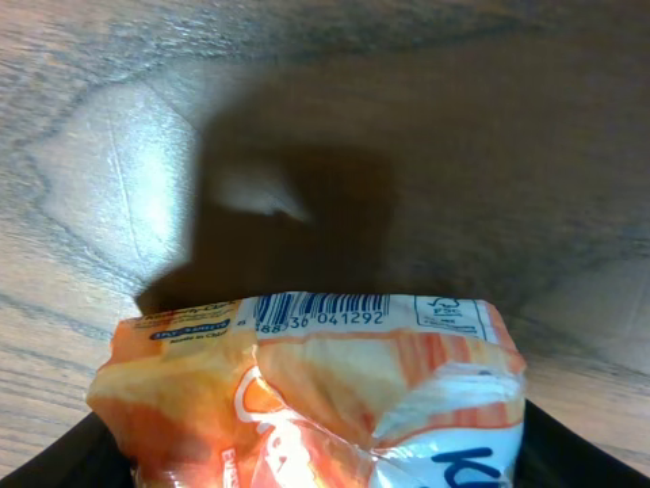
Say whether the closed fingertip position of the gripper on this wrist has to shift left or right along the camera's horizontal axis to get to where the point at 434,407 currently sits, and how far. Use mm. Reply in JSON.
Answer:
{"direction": "right", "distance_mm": 21}

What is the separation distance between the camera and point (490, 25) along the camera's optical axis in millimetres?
64

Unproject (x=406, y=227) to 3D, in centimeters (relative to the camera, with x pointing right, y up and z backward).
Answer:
(1.5, 0.3, -8.0)

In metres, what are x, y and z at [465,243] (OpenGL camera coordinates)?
(0.025, 0.000, -0.082)

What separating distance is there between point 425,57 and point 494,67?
0.010m

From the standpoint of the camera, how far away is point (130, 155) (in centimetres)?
7.6

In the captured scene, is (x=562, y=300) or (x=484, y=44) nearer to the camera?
(x=484, y=44)

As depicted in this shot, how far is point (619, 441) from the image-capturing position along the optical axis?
10.4cm

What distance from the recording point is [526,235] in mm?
80

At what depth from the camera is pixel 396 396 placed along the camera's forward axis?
6.2 cm

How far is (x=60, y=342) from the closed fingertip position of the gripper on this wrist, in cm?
5.7

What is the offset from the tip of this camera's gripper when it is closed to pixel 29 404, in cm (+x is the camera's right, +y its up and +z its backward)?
(-7.1, -0.7, -1.4)

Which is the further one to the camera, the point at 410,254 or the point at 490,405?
the point at 410,254

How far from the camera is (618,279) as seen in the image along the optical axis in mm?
84

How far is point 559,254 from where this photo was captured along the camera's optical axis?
0.269 feet

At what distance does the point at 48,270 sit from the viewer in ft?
0.290

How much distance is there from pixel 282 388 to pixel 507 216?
48mm

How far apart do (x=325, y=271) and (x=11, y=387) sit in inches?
3.43

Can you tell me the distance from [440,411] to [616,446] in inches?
2.80

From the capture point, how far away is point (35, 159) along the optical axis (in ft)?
0.251

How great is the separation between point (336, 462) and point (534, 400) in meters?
0.056

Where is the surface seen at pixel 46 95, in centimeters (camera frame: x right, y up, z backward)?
(-4.7, 2.5, -7.1)
